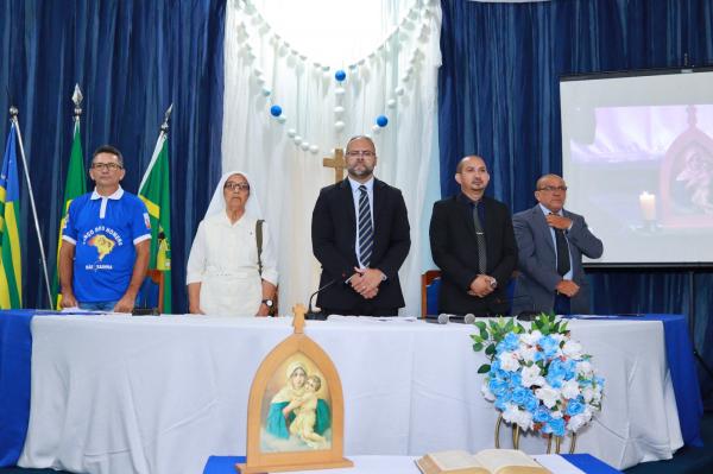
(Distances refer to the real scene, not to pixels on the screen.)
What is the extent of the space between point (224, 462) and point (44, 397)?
1.48m

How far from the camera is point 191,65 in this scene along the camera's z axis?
4555 mm

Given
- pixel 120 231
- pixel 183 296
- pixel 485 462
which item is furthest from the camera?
pixel 183 296

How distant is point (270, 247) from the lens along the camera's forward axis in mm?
3271

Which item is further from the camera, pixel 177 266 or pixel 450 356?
pixel 177 266

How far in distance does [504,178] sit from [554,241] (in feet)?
4.50

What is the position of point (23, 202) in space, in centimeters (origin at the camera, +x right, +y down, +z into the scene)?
(-213, -22, 428)

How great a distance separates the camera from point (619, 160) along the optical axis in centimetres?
464

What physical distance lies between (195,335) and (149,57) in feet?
9.63

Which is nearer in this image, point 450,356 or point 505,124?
point 450,356

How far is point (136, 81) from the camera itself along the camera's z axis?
453 centimetres

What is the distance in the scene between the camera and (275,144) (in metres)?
4.65

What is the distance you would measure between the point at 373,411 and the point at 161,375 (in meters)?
0.71

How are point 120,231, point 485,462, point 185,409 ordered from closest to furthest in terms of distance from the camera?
point 485,462 < point 185,409 < point 120,231

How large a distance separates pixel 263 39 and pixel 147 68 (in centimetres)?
81

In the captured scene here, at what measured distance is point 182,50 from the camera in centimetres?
457

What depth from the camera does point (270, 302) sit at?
3.19 metres

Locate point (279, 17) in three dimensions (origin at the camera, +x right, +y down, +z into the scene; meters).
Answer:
(-0.54, -1.54, 4.69)

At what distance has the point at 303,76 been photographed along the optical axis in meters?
4.69

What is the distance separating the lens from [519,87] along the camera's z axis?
4.97 meters

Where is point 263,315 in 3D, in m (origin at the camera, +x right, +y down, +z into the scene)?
(-0.43, 0.36, 3.07)

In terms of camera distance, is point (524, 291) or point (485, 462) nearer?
point (485, 462)

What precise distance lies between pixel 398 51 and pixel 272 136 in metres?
1.09
